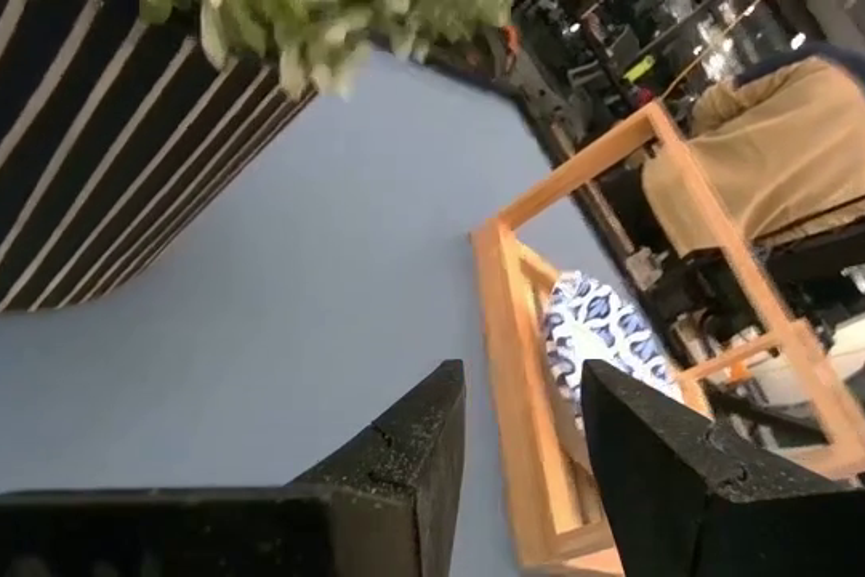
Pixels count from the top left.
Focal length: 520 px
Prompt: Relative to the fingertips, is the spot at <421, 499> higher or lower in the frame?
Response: Lower.

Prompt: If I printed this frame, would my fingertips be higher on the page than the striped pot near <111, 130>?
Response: No.

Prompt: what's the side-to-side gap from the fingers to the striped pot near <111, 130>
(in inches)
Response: 3.4 inches to the left.

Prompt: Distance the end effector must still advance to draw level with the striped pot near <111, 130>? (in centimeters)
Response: 1.4 centimeters.

